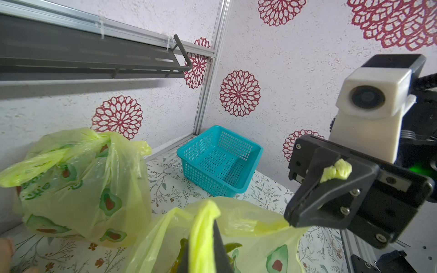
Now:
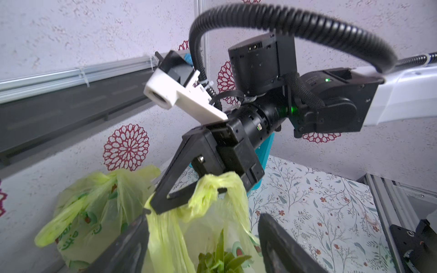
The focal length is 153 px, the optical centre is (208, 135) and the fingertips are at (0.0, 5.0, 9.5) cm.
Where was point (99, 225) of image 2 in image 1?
[80, 181]
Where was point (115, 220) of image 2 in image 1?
[99, 180]
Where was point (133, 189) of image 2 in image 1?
[126, 155]
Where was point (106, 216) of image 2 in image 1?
[90, 174]
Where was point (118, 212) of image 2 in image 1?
[104, 173]
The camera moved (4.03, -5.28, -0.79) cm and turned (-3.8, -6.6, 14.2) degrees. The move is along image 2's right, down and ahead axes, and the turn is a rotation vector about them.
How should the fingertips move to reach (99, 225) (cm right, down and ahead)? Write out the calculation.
Same point in image 1: (80, 181)
Lens distortion: small, but non-square pixels can throw off triangulation
Depth ≈ 25.2 cm
Right of the camera ≈ -17.9 cm
Down from the camera ≈ 13.9 cm
Offset = (right, down, depth) - fingertips = (-17.9, 13.9, 25.2) - (0.0, 5.0, 9.5) = (-17.9, 8.9, 15.7) cm
Between the fingers? no
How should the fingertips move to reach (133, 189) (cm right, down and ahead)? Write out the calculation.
Same point in image 1: (126, 155)
Lens distortion: small, but non-square pixels can throw off triangulation
Depth ≈ 28.7 cm
Right of the camera ≈ -13.9 cm
Down from the camera ≈ 9.5 cm
Offset = (right, down, depth) - fingertips = (-13.9, 9.5, 28.7) - (0.0, 5.0, 9.5) = (-13.9, 4.5, 19.2) cm
Between the fingers? no
